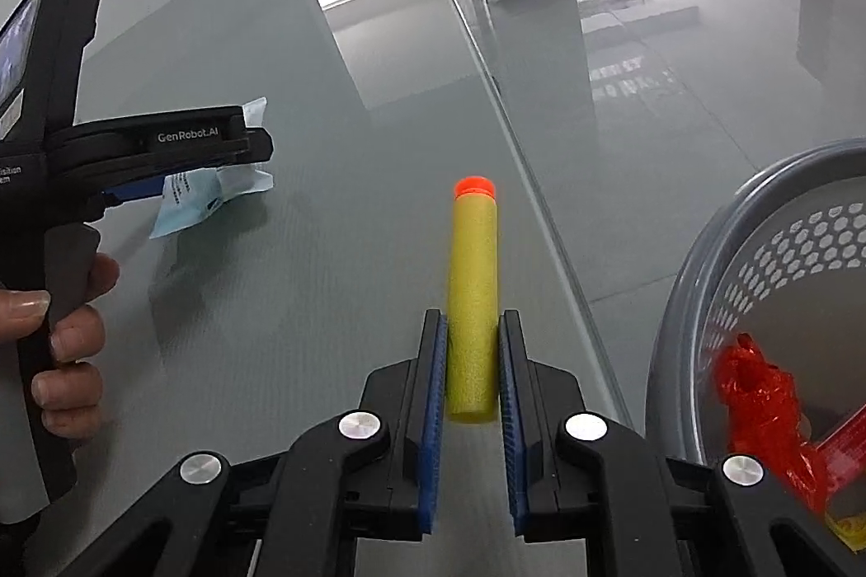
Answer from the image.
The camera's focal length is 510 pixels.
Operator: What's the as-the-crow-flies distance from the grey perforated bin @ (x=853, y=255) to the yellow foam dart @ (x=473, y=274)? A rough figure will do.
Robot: approx. 25 cm
